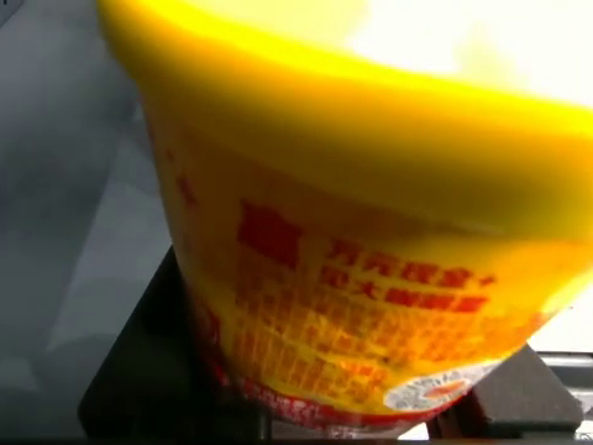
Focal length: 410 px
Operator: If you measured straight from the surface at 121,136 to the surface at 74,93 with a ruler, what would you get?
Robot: 75 mm
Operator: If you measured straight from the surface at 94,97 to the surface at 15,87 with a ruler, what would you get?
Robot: 67 mm
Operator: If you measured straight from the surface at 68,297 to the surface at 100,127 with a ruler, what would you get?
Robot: 153 mm
